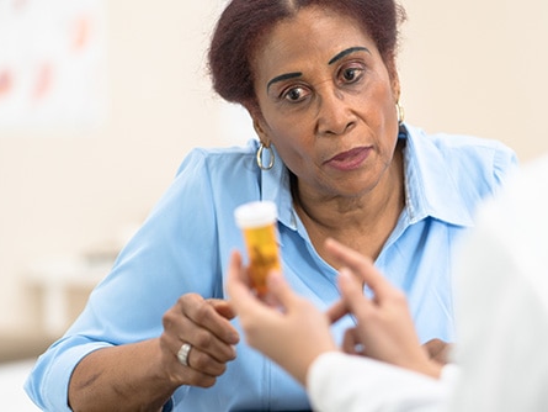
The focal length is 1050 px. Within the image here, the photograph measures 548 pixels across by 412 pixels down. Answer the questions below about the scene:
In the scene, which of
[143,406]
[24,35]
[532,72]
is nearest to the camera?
[143,406]

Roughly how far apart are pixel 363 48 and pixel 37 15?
2.58 metres

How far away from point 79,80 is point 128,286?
98.9 inches

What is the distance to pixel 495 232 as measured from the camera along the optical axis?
81cm

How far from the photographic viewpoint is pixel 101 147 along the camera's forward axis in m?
4.17

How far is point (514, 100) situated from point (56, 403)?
142 inches

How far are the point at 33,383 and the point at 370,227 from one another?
2.02 ft

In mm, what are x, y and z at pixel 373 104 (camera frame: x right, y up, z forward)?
(159, 162, 1668)

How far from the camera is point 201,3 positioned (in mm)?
4297

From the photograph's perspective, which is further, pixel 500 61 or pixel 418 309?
pixel 500 61

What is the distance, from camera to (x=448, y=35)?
16.3ft

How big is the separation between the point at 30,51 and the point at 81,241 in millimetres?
763

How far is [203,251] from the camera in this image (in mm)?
1725

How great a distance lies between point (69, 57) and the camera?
407cm

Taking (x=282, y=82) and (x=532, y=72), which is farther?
(x=532, y=72)

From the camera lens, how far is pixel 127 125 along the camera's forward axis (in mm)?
4220

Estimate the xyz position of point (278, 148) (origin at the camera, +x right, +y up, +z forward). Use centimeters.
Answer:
(1, 10, 174)

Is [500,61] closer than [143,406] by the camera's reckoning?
No

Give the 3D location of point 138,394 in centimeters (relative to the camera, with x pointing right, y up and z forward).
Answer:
(-20, -28, 156)

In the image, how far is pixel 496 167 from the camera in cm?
183

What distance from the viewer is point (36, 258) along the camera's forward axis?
4.10 meters

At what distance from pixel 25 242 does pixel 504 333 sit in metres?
3.45

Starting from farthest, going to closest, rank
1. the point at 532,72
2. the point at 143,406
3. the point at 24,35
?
the point at 532,72 → the point at 24,35 → the point at 143,406
